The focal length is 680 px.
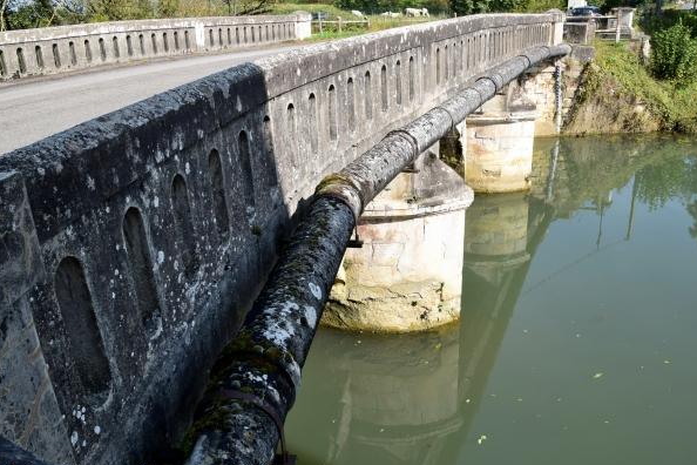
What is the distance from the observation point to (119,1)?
73.7 feet

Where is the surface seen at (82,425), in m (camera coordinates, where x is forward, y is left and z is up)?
(2.84, 1.10, -0.80)

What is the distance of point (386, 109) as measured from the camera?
28.1 feet

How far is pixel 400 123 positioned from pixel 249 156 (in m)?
4.50

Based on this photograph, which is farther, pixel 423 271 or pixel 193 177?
pixel 423 271

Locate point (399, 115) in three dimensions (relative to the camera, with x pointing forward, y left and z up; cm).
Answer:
(903, -67, 154)

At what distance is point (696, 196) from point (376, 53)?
14.1 metres

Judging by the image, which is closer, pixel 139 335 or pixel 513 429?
pixel 139 335

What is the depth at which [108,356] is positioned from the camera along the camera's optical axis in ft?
10.0

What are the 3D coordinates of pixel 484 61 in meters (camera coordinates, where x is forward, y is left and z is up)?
(14.45, -2.87, 3.61)

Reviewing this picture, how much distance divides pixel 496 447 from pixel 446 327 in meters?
2.41

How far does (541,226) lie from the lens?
54.5 ft

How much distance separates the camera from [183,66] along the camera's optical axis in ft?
39.7

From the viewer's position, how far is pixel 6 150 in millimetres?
5330

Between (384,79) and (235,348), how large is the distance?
5.66 m

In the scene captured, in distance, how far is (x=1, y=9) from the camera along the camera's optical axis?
63.2 ft

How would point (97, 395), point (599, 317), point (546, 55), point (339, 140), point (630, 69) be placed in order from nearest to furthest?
point (97, 395), point (339, 140), point (599, 317), point (546, 55), point (630, 69)

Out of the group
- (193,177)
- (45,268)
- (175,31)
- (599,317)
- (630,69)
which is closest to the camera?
(45,268)

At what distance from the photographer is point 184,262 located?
383 centimetres

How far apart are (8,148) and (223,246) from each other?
228 centimetres

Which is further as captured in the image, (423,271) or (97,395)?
(423,271)

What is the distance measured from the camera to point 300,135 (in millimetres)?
5916

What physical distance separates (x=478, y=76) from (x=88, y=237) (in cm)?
1167
